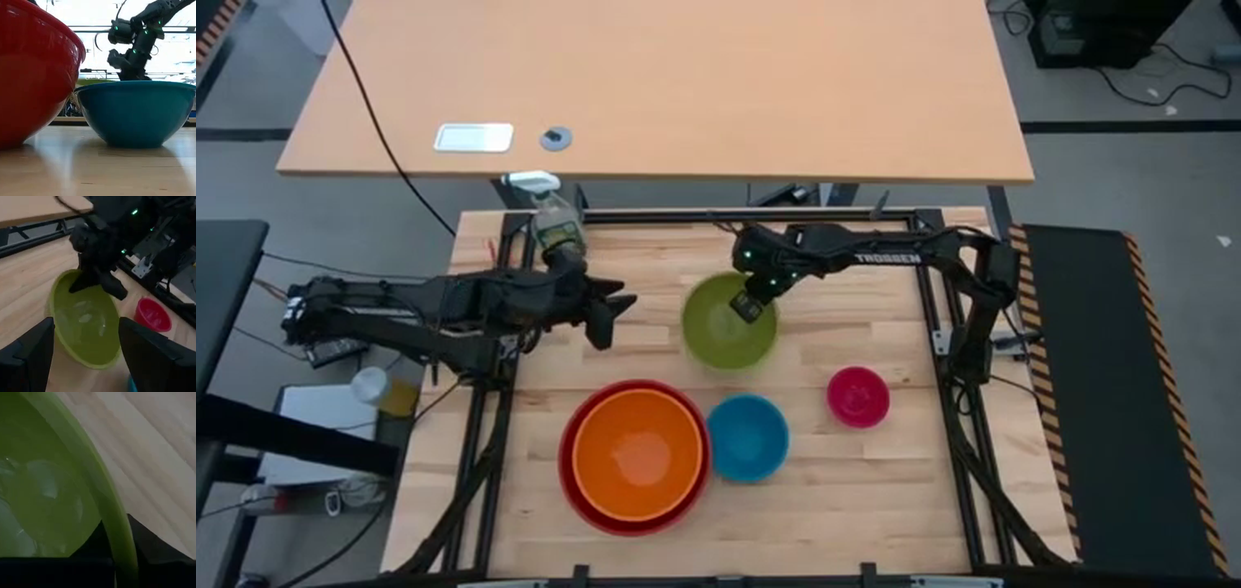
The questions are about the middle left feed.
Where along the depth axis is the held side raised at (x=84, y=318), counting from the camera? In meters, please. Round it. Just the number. 0.41
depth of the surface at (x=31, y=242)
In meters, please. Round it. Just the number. 0.55
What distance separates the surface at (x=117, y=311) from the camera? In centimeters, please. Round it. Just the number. 42
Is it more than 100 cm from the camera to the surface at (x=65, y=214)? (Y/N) N.
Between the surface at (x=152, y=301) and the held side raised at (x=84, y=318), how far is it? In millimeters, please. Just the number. 272
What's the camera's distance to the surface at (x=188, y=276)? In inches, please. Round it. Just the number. 133
